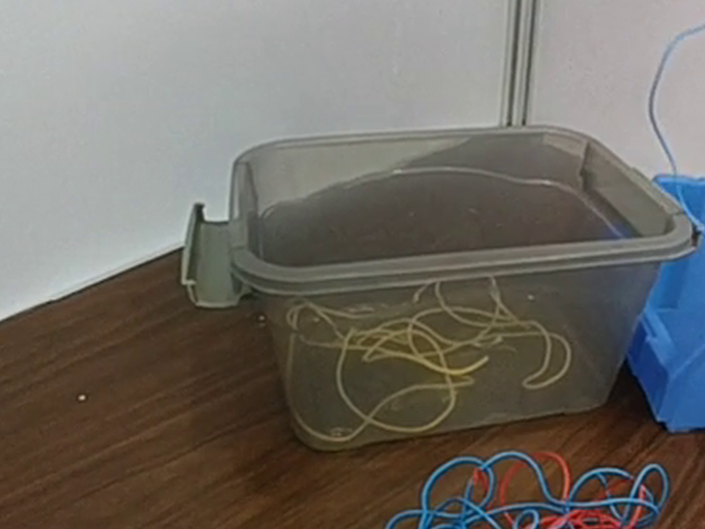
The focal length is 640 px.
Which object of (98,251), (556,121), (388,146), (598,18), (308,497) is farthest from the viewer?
(556,121)

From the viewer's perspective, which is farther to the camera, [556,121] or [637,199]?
[556,121]

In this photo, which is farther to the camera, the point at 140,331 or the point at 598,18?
the point at 598,18

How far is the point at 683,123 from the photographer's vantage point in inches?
26.60

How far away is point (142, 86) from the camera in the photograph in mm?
520

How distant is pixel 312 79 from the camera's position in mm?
632

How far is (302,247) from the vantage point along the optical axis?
0.435 metres

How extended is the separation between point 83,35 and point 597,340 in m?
0.439

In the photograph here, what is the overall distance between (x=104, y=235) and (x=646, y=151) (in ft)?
2.040

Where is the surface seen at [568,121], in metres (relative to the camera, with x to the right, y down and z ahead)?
(0.284, -0.194, 0.809)

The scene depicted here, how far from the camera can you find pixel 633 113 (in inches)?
28.49

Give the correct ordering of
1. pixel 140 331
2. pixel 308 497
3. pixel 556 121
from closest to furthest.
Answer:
1. pixel 308 497
2. pixel 140 331
3. pixel 556 121

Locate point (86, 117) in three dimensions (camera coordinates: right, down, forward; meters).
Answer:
(-0.221, -0.123, 0.497)

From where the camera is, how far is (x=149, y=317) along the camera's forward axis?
476 mm

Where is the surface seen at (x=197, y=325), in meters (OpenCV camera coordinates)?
(-0.115, 0.045, 0.469)

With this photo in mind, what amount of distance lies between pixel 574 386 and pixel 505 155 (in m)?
0.166

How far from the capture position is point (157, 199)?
0.573 m

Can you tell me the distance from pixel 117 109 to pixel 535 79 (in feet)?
1.827

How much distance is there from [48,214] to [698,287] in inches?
20.83

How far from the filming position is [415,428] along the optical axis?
354 mm

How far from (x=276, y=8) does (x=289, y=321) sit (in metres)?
0.385

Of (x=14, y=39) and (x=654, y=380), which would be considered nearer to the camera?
(x=654, y=380)

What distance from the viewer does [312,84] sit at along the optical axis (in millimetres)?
636
